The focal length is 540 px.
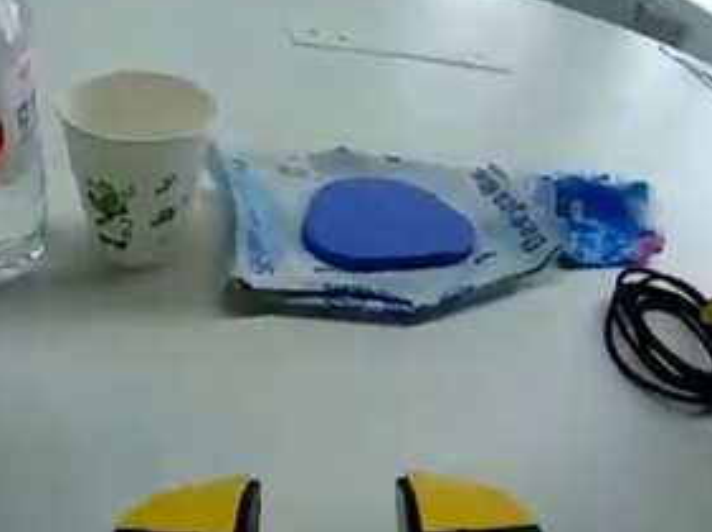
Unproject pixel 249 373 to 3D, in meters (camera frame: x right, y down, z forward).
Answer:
(-0.047, 0.048, 0.230)

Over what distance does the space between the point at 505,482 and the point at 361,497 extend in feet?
0.22

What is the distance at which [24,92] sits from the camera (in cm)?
17.8

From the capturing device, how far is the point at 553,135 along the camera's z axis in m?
0.52

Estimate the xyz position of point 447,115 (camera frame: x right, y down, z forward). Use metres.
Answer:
(0.086, -0.140, 0.483)

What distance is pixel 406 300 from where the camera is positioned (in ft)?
0.91

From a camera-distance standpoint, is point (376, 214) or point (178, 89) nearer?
point (178, 89)

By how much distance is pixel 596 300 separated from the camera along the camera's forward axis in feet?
1.10

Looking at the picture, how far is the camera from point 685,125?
0.76 metres

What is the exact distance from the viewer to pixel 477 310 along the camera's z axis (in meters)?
0.30

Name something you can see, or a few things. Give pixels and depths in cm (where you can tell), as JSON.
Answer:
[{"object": "thin strip", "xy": [396, 49], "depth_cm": 59.0}, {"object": "coiled black cable", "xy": [670, 333]}, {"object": "round white table", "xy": [264, 429], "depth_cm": 21.2}, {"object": "blue tissue pack", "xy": [606, 216], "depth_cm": 39.9}, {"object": "blue lid", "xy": [378, 231], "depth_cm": 30.7}, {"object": "paper cup", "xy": [135, 163], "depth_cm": 20.7}]

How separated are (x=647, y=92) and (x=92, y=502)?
1.00 metres

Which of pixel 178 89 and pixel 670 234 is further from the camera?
pixel 670 234

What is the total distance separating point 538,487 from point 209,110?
0.23 meters

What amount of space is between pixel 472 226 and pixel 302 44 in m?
0.31

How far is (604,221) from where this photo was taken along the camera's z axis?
0.40 m

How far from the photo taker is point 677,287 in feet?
1.16

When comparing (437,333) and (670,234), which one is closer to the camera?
(437,333)
